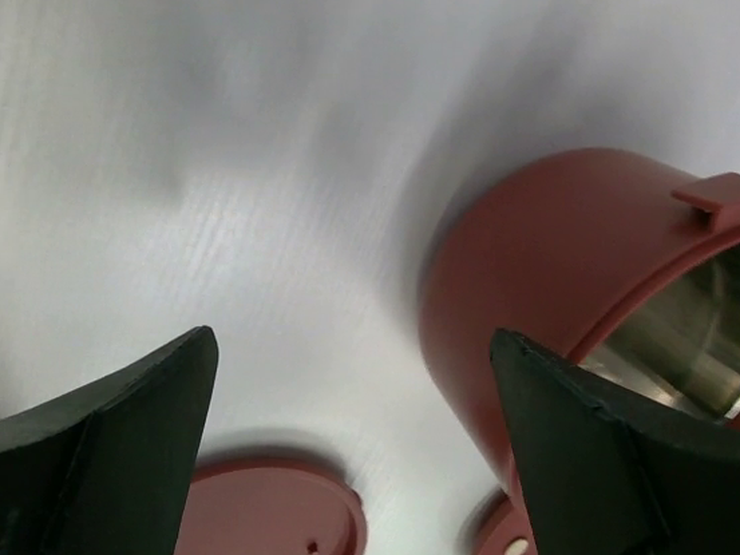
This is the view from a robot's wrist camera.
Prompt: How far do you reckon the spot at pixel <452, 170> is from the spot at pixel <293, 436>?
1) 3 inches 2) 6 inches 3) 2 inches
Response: 2)

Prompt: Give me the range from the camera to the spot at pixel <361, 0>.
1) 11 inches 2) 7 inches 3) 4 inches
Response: 2)

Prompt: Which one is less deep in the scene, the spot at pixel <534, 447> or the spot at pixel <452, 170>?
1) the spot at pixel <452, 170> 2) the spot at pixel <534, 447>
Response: 2)

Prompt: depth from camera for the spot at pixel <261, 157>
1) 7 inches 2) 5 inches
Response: 1)

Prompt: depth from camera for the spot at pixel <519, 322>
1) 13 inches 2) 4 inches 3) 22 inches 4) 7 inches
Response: 4)

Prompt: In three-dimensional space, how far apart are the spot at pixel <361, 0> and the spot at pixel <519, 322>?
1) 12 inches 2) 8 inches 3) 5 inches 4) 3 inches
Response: 3)

